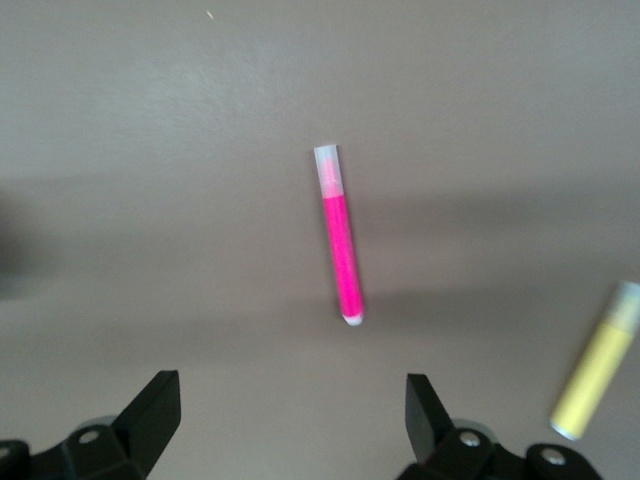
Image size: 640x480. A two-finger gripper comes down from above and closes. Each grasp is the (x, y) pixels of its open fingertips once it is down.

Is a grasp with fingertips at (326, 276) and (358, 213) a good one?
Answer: No

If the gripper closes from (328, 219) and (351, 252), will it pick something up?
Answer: No

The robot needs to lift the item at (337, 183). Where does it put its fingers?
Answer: [[306, 251], [378, 239]]

